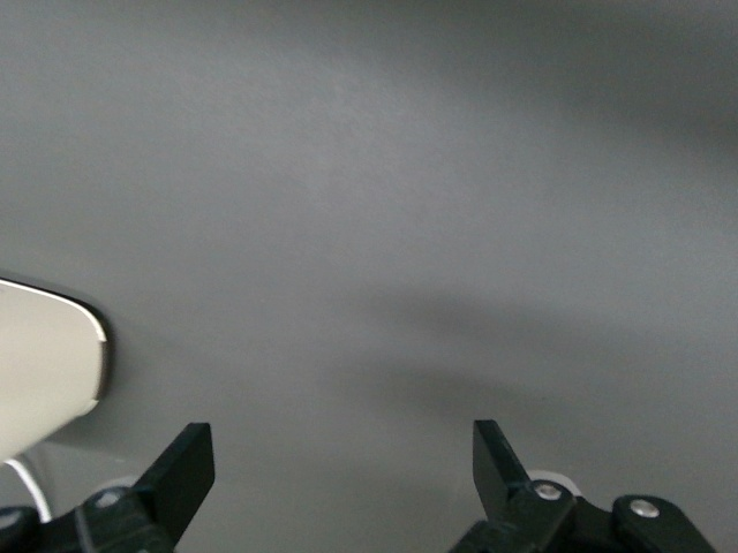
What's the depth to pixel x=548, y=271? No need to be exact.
~0.44m

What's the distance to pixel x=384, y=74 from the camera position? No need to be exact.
~0.42m

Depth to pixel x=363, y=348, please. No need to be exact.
~0.47m

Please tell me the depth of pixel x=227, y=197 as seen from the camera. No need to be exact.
~0.45m

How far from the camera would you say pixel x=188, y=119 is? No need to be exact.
~0.44m

